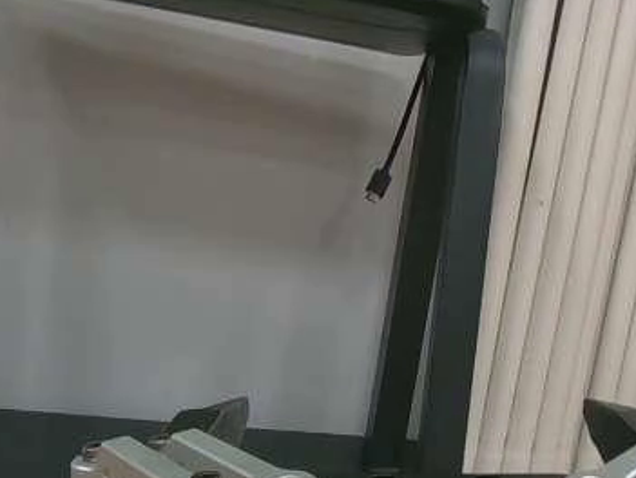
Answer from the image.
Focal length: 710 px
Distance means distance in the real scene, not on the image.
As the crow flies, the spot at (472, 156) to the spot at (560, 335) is 0.305 m.
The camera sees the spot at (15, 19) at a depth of 0.819 m.
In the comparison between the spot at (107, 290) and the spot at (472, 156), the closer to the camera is the spot at (472, 156).
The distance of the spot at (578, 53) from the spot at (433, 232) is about 0.259 m.
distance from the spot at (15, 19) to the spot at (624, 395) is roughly 0.836 m
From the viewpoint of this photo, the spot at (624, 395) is 0.843 m away.
